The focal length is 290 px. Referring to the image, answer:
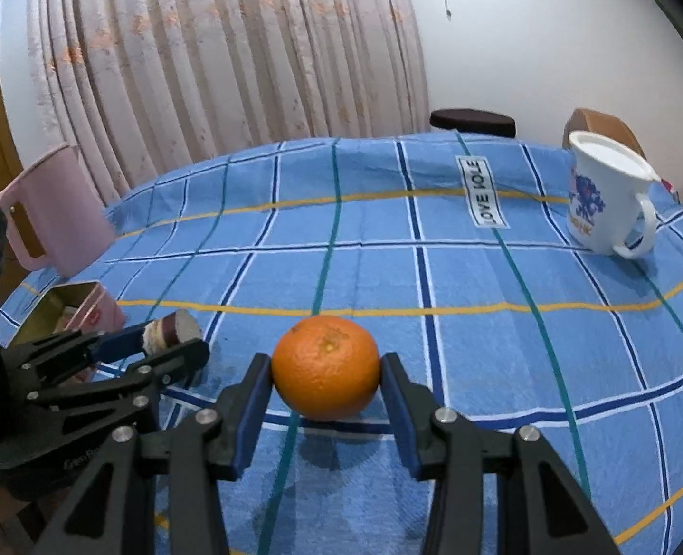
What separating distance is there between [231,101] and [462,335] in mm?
1297

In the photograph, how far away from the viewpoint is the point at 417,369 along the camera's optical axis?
0.494ft

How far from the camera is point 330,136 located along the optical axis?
1489 millimetres

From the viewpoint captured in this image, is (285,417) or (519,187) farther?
(519,187)

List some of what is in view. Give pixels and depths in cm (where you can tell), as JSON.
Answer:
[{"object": "pink pitcher", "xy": [54, 214]}, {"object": "tin box", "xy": [88, 302], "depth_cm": 18.0}]

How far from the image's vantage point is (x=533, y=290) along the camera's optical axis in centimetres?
17.8

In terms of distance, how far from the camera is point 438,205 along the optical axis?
279 millimetres

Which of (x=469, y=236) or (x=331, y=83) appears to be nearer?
(x=469, y=236)

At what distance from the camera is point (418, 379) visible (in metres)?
0.14

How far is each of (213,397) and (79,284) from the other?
215 millimetres

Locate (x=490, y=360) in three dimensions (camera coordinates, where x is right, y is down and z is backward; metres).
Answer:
(0.084, 0.046, -0.144)

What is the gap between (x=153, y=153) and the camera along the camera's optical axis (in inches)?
34.20

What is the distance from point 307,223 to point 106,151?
3.174 ft

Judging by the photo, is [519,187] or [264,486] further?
[519,187]

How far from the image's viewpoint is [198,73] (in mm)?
887

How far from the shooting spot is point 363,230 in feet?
0.88

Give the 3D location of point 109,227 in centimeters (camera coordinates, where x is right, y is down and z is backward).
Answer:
(-42.1, -9.7, -40.1)

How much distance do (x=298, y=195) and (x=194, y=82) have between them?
3.424 feet
